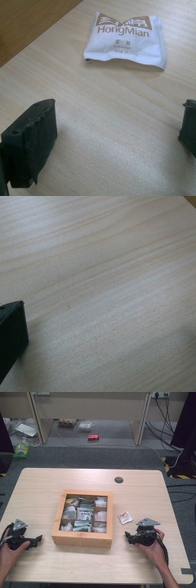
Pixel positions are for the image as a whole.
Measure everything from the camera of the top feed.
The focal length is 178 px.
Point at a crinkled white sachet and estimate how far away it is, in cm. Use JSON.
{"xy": [126, 38], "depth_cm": 12.4}
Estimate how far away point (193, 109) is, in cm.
7.9
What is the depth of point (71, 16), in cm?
15.6
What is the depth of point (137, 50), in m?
0.125
